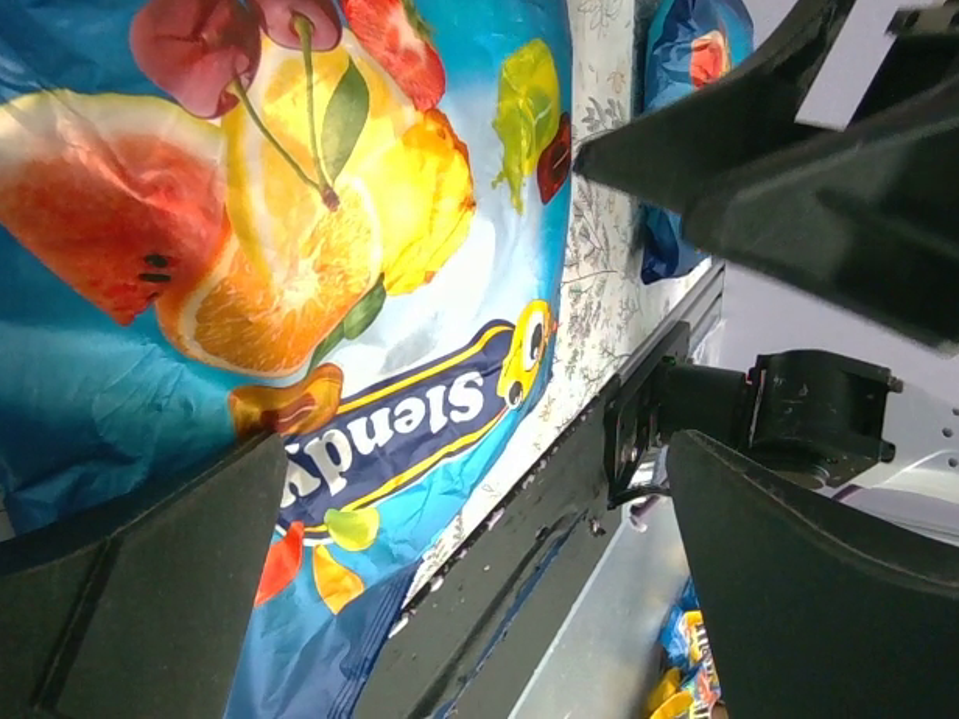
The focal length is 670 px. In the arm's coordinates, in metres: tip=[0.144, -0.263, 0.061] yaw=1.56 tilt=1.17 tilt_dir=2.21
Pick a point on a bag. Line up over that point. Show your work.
Bag: at (195, 193)
Spot straight below the gripper: (396, 420)
Gap right in the picture ≈ -0.050 m
Gap up in the picture ≈ 0.054 m
Picture right, in the arm's axes = (cos(yaw), sin(yaw)) = (cos(1.56), sin(1.56)) = (0.011, 1.000)
Picture up, in the arm's axes = (-sin(yaw), cos(yaw)) = (-1.000, 0.011)
Move = gap right × picture right + gap up × picture up = -0.050 × (0.011, 1.000) + 0.054 × (-1.000, 0.011) = (-0.055, -0.049) m
Goal = tip + move = (0.144, -0.263) + (-0.055, -0.049) = (0.089, -0.312) m
Length of the move = √((-0.055)² + (-0.049)²) = 0.074 m
Lined up to begin with (within 0.02 m)? 0.074 ≥ 0.02, so no
